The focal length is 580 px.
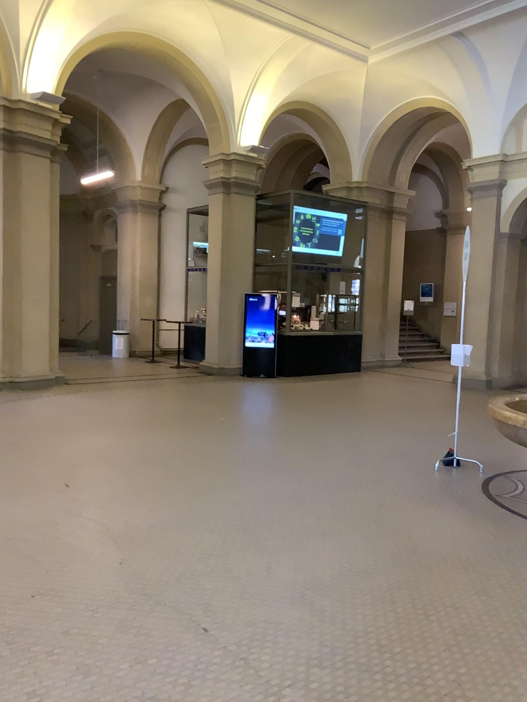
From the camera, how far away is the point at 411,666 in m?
2.64

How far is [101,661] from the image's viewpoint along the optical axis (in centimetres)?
260

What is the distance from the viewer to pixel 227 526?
418cm

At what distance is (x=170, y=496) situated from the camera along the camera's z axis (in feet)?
15.5

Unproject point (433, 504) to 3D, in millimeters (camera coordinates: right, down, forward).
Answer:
(1399, 1318, 4777)

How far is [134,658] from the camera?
2.62 m

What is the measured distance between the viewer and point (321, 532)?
416 cm

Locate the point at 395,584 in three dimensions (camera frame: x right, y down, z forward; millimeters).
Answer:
(776, 1408, 3416)

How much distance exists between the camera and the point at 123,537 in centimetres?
391

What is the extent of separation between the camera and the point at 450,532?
4230 mm

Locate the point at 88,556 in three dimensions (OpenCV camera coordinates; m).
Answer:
(-1.08, 1.32, 3.61)

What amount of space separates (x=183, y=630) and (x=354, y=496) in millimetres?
2369

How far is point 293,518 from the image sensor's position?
4398 millimetres

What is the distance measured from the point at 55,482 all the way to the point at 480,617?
3434 millimetres
